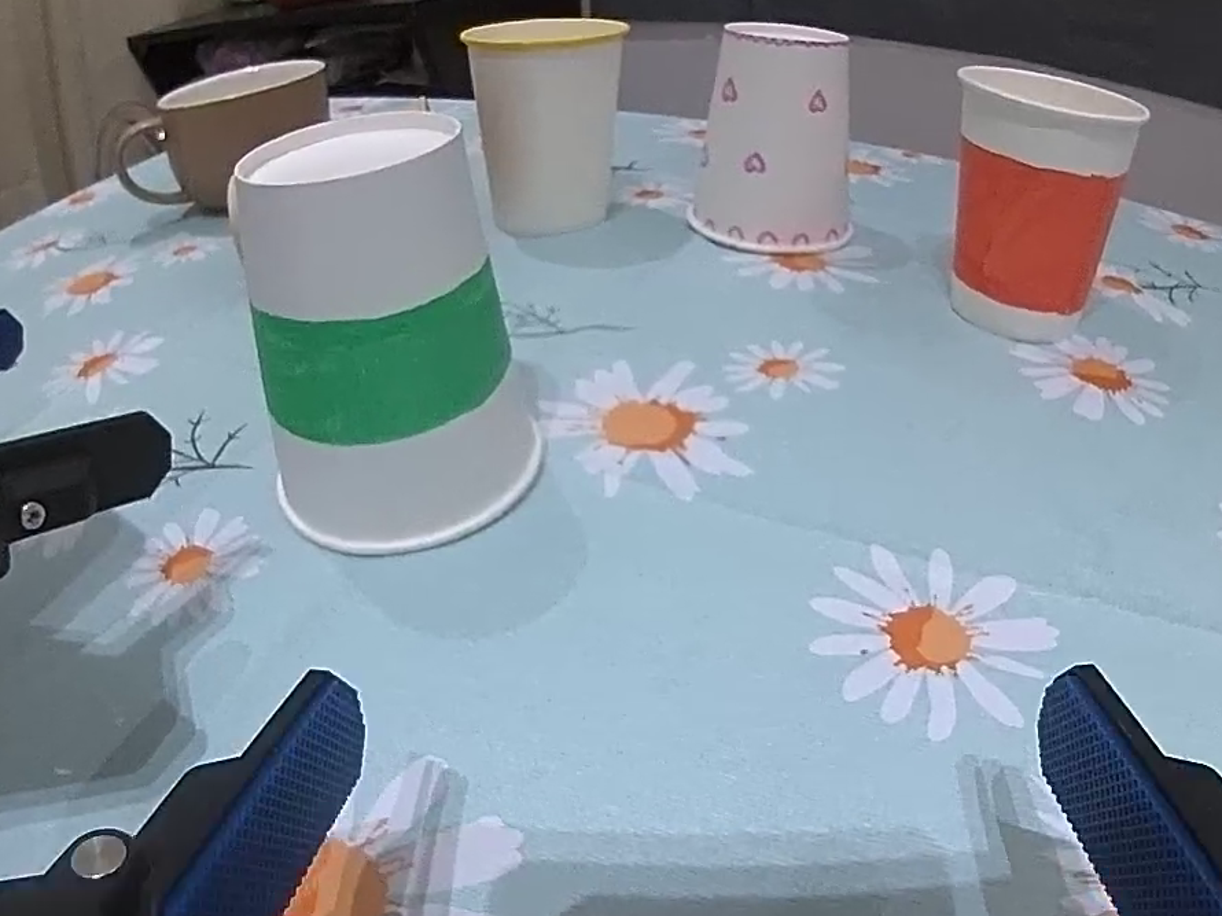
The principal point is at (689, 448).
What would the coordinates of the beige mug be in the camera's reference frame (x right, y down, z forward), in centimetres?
-24.1, -16.3, 35.9

